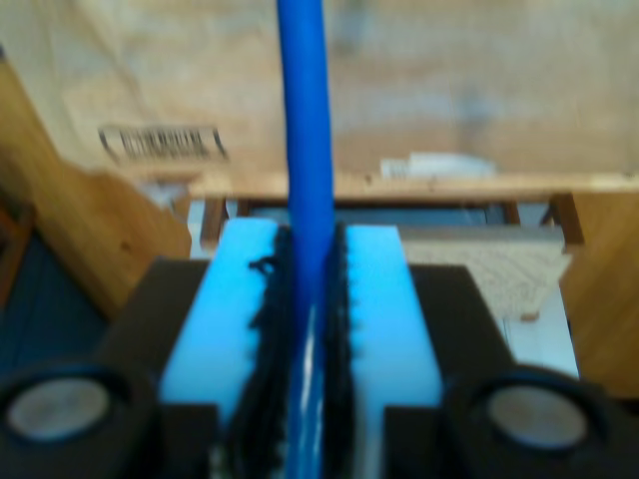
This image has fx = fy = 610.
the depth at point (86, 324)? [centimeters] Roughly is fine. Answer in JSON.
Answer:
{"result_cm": 237}
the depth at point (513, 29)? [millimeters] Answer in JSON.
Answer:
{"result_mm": 331}
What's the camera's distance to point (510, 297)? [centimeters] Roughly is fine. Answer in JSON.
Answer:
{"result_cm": 155}
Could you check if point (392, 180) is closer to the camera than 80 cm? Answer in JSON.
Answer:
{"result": true}
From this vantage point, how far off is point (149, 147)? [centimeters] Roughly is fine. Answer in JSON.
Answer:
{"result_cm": 41}
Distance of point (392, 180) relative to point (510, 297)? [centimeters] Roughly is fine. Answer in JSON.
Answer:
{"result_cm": 107}
